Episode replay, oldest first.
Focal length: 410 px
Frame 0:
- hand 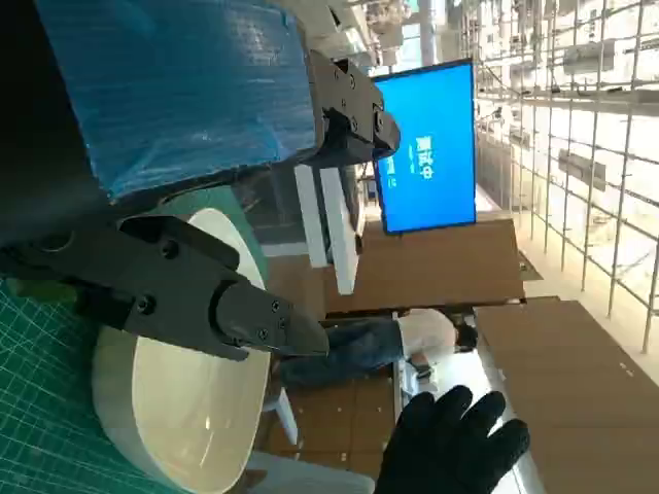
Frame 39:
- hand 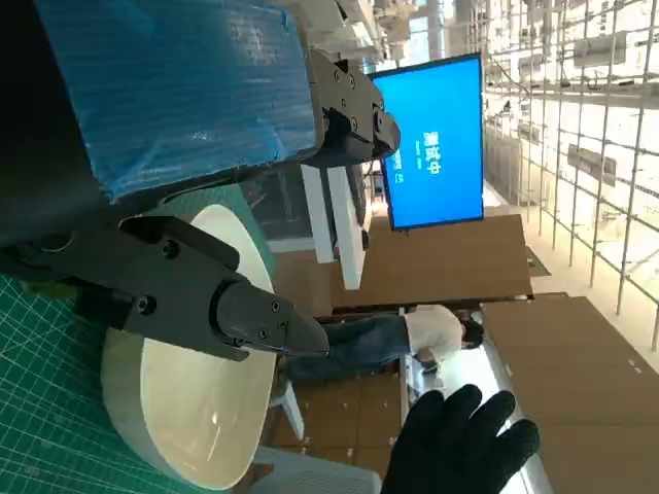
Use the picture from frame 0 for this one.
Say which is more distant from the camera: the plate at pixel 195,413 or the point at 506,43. The point at 506,43 is further.
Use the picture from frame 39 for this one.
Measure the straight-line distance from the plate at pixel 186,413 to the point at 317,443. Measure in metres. I'd say 2.20 meters.
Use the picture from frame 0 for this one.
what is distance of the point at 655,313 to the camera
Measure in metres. Roughly 2.98 meters from the viewpoint.
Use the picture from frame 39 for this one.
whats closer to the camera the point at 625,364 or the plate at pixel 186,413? That would be the plate at pixel 186,413.
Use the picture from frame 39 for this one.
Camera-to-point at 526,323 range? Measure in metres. The camera is 2.87 meters from the point at 526,323.
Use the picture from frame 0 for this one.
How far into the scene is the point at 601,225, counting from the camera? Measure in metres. Depth: 3.60 meters.
